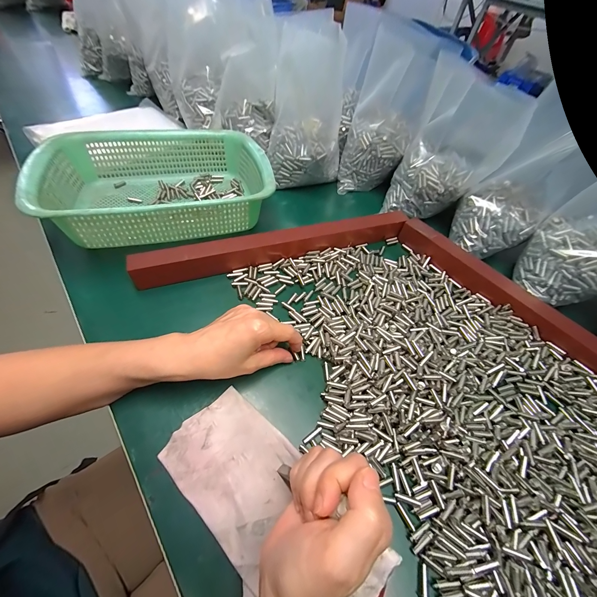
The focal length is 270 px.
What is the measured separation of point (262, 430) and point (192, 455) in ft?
0.209

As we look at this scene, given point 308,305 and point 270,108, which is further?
point 270,108

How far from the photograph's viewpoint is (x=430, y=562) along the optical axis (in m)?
0.210

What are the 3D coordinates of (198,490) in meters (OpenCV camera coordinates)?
(-0.083, 0.160, 0.226)

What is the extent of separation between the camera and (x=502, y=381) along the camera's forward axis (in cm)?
30.8

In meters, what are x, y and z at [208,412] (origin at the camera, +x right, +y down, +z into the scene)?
(-0.087, 0.111, 0.264)

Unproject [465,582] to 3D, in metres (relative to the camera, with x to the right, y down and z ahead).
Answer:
(0.126, 0.214, 0.205)

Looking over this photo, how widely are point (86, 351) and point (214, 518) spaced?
0.186 meters

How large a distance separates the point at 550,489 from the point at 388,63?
1.794ft

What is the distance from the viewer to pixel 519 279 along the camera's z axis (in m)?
0.380

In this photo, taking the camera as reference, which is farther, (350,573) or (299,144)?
(299,144)

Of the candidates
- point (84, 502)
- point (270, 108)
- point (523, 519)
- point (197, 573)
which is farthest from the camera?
point (270, 108)

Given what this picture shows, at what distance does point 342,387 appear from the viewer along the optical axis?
285 millimetres

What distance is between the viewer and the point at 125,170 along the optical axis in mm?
457

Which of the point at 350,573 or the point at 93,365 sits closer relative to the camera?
the point at 350,573

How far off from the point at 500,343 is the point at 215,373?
13.09 inches

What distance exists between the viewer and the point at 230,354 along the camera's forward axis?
0.251m

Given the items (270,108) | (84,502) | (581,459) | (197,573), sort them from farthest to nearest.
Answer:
1. (270,108)
2. (84,502)
3. (581,459)
4. (197,573)

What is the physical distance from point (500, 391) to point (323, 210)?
1.349 feet

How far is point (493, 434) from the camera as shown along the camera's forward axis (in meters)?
0.267

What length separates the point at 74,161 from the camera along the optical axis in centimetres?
40.9

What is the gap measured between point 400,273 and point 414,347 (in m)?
0.128

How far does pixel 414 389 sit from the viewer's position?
0.911 ft
